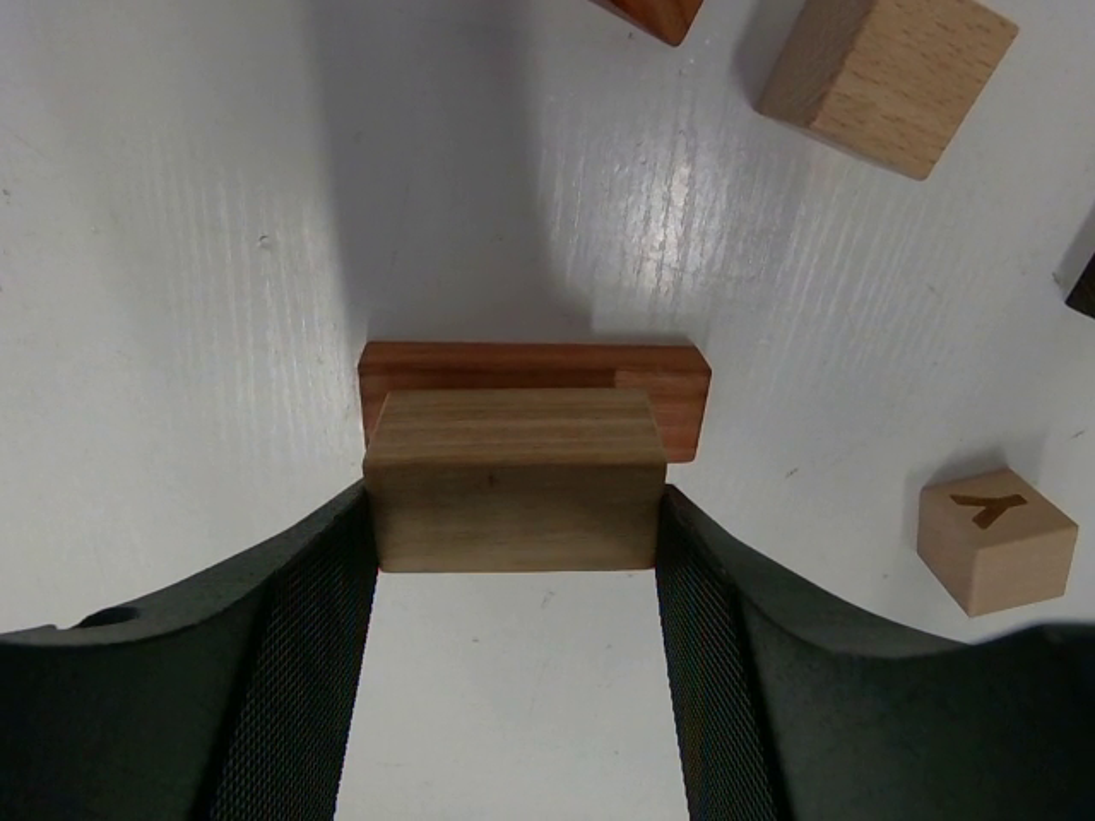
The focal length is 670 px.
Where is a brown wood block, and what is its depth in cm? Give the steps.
Location: (485, 479)
Endpoints: (366, 479), (664, 479)
Size in the image = 664 - 366 = 298 px
True size: about 5.8 cm
Depth = focal length * true size / size in the image = 670 * 5.8 / 298 = 13.0 cm
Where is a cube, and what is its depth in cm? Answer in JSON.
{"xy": [880, 77], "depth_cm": 12.4}
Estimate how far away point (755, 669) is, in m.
0.073
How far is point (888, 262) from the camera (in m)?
0.175
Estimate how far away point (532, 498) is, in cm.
13.3
